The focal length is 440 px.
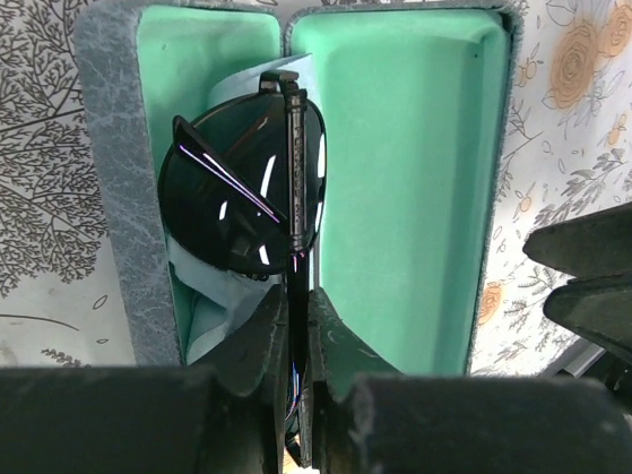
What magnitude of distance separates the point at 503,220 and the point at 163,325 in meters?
0.209

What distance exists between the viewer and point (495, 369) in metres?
0.311

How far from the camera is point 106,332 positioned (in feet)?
0.479

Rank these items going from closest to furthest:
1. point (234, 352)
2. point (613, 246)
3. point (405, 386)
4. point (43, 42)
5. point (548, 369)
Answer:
1. point (405, 386)
2. point (234, 352)
3. point (43, 42)
4. point (613, 246)
5. point (548, 369)

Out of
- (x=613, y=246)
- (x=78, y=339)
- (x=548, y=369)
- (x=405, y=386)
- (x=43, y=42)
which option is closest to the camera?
(x=405, y=386)

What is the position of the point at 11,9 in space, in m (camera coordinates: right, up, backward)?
(-0.075, 0.056, -0.105)

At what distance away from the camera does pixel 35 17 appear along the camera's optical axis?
108mm

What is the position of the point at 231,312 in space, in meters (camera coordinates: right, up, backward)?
(-0.024, -0.021, -0.123)

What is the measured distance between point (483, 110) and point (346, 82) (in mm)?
41

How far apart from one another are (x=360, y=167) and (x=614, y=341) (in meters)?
0.109

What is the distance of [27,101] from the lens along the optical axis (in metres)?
0.113

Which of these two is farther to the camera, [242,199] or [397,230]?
[397,230]

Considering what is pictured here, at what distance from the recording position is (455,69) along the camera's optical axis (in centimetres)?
12.5

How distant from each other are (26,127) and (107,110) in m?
0.050

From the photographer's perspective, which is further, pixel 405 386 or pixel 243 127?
pixel 243 127

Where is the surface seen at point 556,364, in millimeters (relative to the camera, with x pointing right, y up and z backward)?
(199, -106, -368)

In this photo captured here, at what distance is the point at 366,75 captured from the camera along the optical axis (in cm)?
13.3

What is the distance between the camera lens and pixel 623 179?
31.8 centimetres

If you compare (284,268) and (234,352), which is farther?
(284,268)

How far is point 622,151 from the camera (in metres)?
0.303

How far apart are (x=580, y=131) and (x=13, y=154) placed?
0.286 metres

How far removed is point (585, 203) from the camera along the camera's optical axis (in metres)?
0.299

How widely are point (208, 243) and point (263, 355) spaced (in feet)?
0.128
